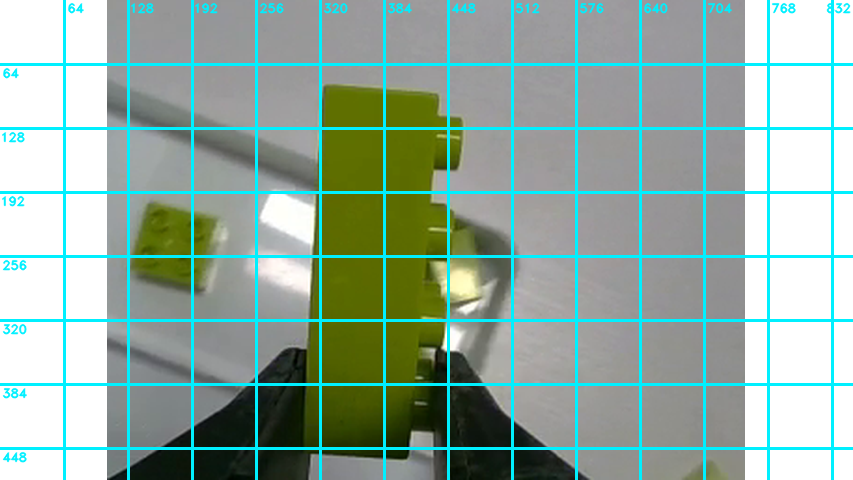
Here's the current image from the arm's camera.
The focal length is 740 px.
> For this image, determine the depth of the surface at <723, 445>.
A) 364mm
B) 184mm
A
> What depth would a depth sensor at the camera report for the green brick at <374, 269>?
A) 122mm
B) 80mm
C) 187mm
A
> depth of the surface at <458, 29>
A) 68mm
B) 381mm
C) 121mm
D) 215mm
B
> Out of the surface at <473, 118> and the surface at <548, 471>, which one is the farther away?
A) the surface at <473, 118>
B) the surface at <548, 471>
A
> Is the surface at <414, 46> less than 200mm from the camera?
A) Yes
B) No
B
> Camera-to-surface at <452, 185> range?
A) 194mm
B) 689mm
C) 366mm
C
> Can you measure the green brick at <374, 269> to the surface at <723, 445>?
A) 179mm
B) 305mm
B
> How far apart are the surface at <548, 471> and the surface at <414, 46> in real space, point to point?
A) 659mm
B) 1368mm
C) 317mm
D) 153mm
C
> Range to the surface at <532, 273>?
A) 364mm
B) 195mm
A
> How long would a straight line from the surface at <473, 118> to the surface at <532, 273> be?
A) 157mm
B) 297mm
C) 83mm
C
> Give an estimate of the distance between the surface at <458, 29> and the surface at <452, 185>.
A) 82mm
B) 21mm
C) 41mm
A
